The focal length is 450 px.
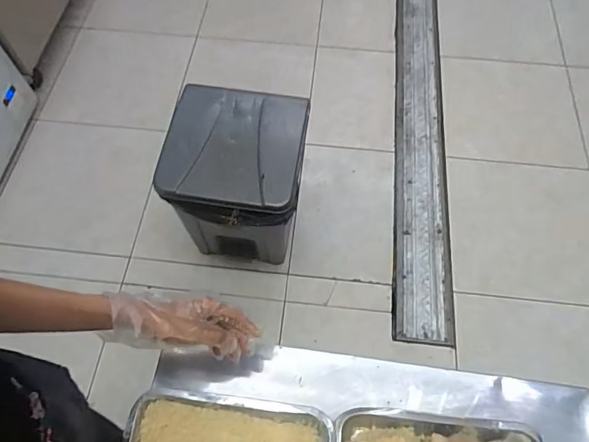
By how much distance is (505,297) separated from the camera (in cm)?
167.6

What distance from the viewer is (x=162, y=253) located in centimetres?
173.5

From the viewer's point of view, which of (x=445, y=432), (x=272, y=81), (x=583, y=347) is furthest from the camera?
(x=272, y=81)

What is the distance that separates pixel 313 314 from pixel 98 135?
50.90 inches

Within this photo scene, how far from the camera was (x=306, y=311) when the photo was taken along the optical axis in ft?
5.327

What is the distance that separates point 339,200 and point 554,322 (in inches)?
35.90

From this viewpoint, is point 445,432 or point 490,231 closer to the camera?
point 445,432

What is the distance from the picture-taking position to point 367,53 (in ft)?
7.483

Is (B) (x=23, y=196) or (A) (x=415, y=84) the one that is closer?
(B) (x=23, y=196)

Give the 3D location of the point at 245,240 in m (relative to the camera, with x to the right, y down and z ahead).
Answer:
(-0.169, 0.067, 1.563)

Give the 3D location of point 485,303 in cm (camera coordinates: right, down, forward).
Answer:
(70.7, 30.7, 165.7)

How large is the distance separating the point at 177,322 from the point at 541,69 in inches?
93.39

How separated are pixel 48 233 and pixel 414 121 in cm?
165.3

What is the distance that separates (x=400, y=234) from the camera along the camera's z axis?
179.0 centimetres

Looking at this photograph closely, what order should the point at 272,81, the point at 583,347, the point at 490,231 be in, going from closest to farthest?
the point at 583,347 → the point at 490,231 → the point at 272,81

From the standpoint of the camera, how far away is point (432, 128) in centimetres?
207.0

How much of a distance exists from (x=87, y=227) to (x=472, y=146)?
171.5 centimetres

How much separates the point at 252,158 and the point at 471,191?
106.3 cm

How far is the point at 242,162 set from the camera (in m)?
1.352

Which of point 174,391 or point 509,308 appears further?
point 509,308

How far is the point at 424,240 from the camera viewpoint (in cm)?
178.4

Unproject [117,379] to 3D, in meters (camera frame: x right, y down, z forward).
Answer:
(-0.619, 0.552, 1.564)

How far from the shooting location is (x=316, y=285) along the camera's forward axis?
1.687 m
